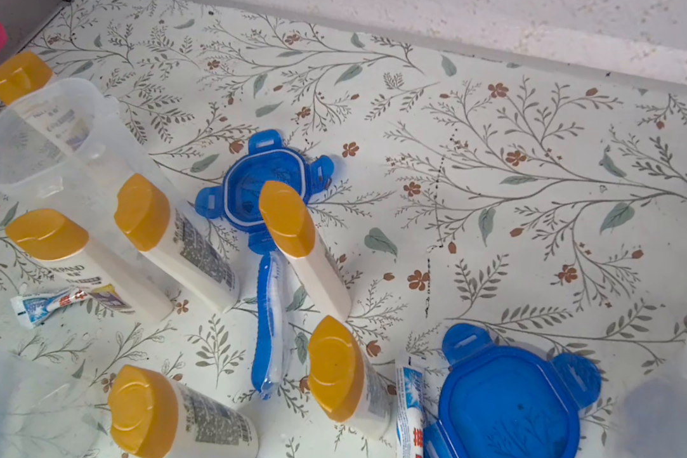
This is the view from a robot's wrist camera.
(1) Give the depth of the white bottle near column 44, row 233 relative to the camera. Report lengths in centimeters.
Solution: The camera is 25.0 centimeters from the white bottle near column 44, row 233.
